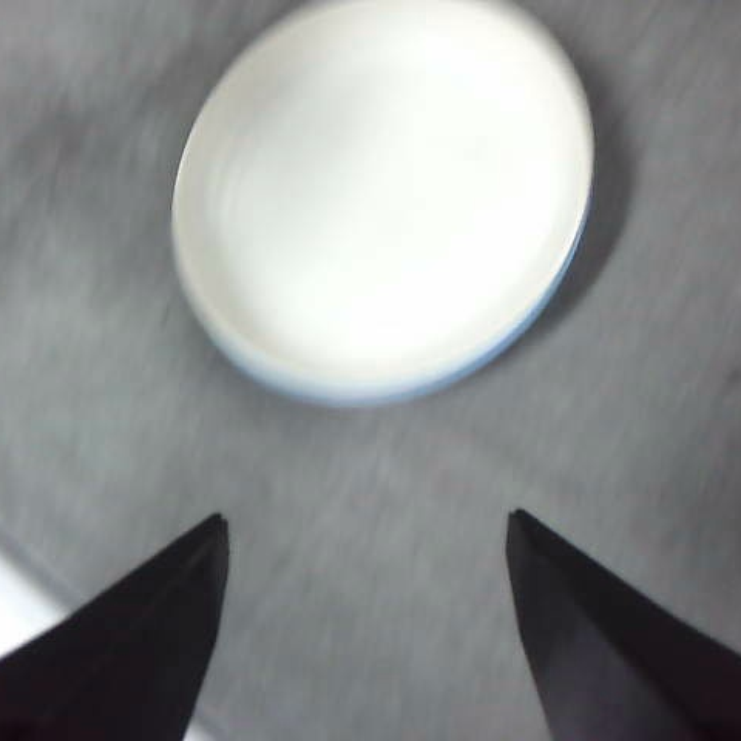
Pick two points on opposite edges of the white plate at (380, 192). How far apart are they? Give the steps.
Physical size ≈ 20.2 cm
Opposite edges: (173, 202), (587, 202)
Size in pixels = 587 − 173 = 414 px
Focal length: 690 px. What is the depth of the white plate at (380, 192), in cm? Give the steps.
Depth = focal length × physical size / size in pixels = 690 × 20.2 / 414 = 33.7 cm
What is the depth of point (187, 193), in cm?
35.9
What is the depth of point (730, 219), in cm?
29.3
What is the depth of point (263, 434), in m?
0.34
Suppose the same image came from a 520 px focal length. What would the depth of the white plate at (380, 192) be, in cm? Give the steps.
Depth = focal length × physical size / size in pixels = 520 × 20.2 / 414 = 25.4 cm
